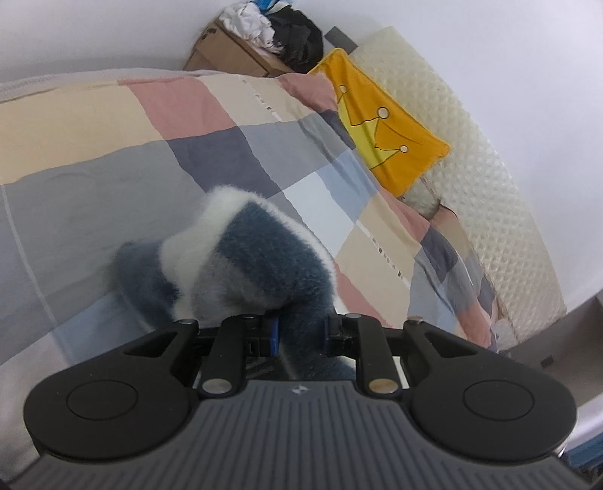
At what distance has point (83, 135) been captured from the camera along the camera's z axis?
274mm

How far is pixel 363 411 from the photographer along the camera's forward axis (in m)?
0.052

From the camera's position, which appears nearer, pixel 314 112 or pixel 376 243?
pixel 376 243

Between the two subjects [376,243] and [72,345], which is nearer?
[72,345]

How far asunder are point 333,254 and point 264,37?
3.334 ft

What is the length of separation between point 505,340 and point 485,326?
55.2cm

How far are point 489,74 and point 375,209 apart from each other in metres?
0.968

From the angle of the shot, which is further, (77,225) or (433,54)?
(433,54)

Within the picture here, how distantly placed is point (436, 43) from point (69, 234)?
1.522m

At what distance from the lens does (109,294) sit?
227 mm

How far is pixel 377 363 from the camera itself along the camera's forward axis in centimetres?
7.0

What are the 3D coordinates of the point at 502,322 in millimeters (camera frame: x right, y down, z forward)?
(1087, 462, 1207)

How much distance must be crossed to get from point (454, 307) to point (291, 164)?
79.6 cm

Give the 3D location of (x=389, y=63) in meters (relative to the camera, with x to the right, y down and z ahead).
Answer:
(0.394, -0.791, 1.068)

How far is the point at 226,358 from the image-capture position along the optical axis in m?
0.072

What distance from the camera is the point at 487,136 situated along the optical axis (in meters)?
1.077

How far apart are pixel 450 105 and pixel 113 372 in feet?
4.455

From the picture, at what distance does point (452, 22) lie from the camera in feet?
3.084

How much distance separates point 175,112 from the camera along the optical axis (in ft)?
1.430

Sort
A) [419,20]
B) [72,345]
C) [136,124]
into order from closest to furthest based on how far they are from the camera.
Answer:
[72,345]
[136,124]
[419,20]

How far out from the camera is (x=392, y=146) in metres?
1.048

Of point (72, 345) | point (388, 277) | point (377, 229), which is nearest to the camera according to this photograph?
point (72, 345)

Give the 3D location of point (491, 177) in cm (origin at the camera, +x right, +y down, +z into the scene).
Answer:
(85.8, -27.6, 106.4)
